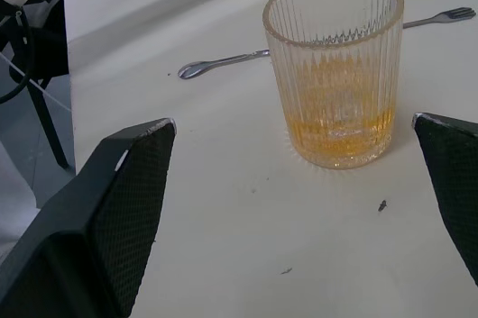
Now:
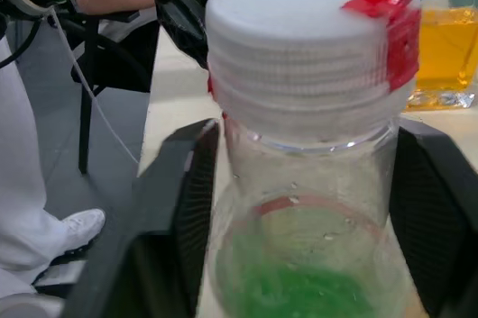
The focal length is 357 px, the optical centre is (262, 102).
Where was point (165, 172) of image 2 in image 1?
on the gripper
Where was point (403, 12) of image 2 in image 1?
moved
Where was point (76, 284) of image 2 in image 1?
on the gripper
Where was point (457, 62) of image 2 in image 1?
out of view
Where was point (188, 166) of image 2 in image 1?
on the gripper
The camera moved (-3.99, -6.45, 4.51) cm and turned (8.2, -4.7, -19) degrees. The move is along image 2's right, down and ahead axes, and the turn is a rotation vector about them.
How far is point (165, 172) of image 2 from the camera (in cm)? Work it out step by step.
Same point in image 1: it moves with the camera, so can't triangulate
Depth ≈ 6.7 cm
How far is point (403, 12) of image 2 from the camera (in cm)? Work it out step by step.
Same point in image 1: it moved, so can't triangulate
Depth ≈ 6.2 cm
